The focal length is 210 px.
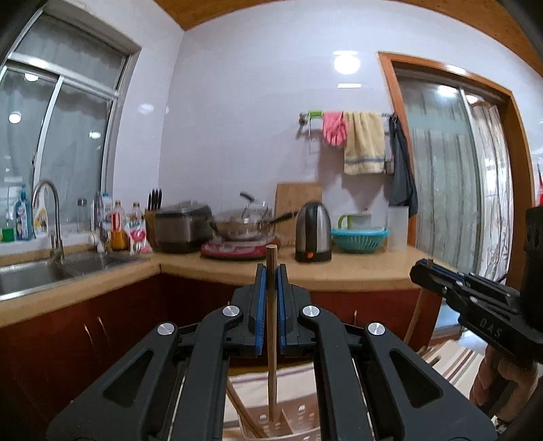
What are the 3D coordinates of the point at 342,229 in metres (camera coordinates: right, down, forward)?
(0.321, 0.046, 0.917)

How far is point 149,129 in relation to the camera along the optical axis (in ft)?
4.263

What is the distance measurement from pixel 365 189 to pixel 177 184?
1.250 meters

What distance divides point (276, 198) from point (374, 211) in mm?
559

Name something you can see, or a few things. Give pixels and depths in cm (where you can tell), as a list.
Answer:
- L-shaped counter [356,271]: 62.5 cm
- kettle [312,234]: 74.4 cm
- sink [41,275]
- wooden chopstick [272,356]
- beige perforated utensil holder [299,417]
- rice cooker [183,227]: 89.8 cm

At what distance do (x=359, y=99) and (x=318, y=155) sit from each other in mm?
465

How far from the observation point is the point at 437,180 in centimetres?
116.4

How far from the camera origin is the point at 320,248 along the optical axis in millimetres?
751

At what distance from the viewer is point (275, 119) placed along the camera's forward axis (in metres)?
1.190

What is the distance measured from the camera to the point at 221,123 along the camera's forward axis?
1290 millimetres

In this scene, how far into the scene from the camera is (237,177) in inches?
50.00

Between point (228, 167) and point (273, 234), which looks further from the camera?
point (228, 167)

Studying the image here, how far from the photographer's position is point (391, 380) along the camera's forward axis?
3.9 cm

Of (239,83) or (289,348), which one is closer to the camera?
(289,348)

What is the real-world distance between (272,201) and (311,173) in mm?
276

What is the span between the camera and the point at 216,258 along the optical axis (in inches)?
32.91

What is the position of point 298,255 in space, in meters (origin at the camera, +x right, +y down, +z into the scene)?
(0.100, 0.138, 0.792)

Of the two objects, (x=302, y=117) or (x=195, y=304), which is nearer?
(x=195, y=304)
